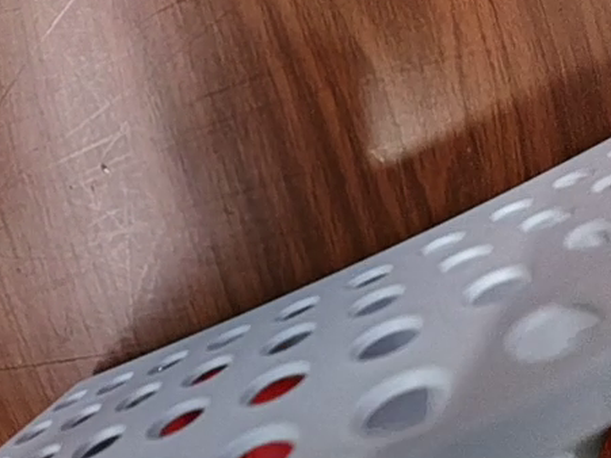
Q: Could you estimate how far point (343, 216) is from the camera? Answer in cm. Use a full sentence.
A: Point (343, 216) appears at a camera distance of 10.6 centimetres.
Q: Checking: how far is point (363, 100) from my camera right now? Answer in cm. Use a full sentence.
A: The camera sees point (363, 100) at a depth of 10.2 centimetres.
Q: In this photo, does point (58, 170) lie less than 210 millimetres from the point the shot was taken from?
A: Yep.
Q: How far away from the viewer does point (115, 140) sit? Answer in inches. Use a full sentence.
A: Point (115, 140) appears at a camera distance of 4.2 inches.
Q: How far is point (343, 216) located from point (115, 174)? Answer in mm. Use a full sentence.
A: The estimated distance from point (115, 174) to point (343, 216) is 57 millimetres.
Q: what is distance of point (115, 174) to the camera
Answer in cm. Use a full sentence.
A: Seen from the camera, point (115, 174) lies at a depth of 10.7 centimetres.
